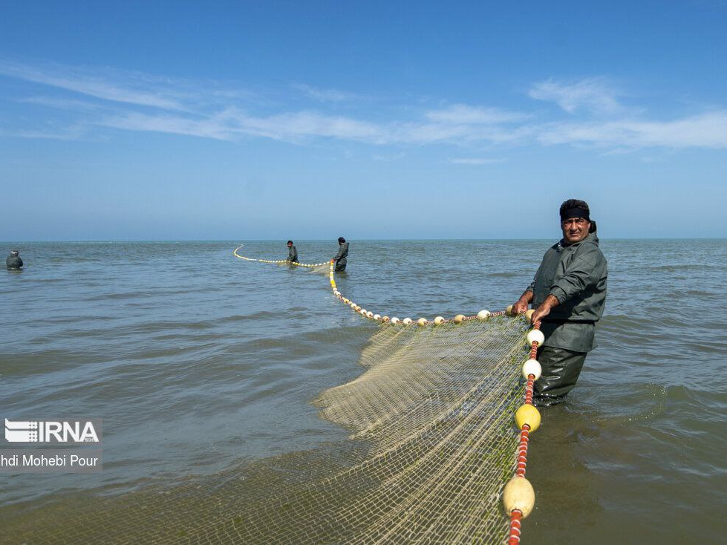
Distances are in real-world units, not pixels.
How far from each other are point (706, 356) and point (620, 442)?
386cm

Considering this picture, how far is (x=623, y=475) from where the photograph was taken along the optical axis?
3.40 m

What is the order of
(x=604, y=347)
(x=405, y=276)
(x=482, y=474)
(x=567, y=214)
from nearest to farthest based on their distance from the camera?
(x=482, y=474) < (x=567, y=214) < (x=604, y=347) < (x=405, y=276)

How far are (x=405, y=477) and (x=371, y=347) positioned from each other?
4.40 metres

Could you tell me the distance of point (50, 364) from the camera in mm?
6686

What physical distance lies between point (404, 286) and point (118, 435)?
13283mm

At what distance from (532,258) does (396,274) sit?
21.2 metres

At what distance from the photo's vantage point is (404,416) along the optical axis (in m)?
4.41

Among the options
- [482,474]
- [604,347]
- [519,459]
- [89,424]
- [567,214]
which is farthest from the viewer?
[604,347]

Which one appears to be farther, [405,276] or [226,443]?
[405,276]

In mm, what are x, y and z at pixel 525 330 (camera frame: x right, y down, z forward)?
(1764, 637, 5036)

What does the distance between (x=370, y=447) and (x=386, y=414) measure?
621mm

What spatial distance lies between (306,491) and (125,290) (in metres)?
14.2

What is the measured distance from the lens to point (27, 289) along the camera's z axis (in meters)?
15.8

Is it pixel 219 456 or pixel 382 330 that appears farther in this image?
pixel 382 330

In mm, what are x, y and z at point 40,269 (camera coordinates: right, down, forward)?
(-16586, -99, 25442)

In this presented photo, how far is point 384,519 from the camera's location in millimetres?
2854

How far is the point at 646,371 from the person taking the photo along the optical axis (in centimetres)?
601

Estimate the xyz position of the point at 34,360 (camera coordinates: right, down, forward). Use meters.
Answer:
(-4.57, 1.24, 6.86)

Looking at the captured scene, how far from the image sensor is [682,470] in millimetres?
3441

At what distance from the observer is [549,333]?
4.04m

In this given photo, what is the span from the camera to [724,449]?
3.74m

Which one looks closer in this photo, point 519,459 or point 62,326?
point 519,459
